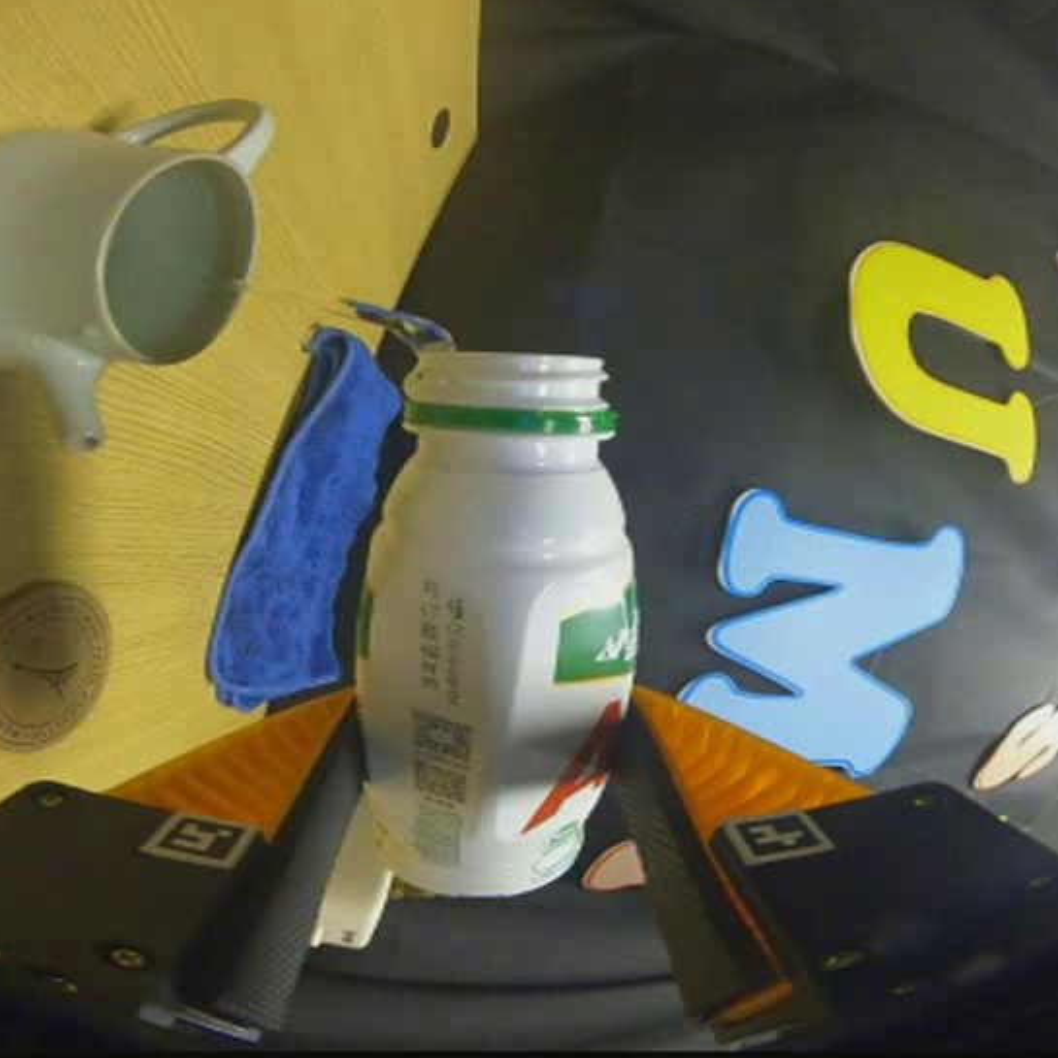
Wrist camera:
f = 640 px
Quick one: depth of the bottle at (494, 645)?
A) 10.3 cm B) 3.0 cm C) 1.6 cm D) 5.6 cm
A

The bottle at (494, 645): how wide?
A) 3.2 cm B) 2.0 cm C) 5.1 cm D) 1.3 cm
C

